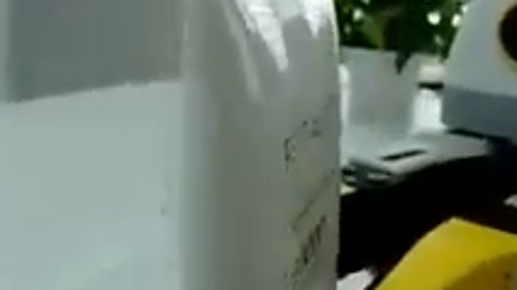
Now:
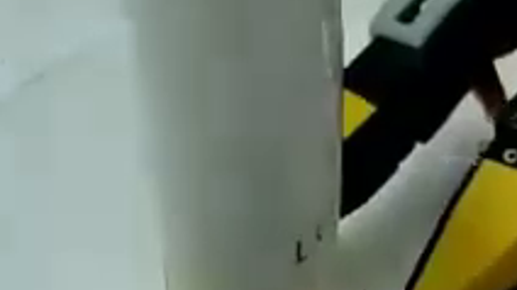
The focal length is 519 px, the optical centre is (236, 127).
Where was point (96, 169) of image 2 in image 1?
out of view
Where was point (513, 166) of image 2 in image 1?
moved
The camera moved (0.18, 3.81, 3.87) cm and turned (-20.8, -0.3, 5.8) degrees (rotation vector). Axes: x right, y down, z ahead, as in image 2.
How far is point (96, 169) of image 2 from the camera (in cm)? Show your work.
In image 1: out of view, so can't triangulate
Depth ≈ 20.3 cm
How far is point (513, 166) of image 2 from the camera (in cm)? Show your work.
In image 1: it moved, so can't triangulate
Depth ≈ 10.6 cm
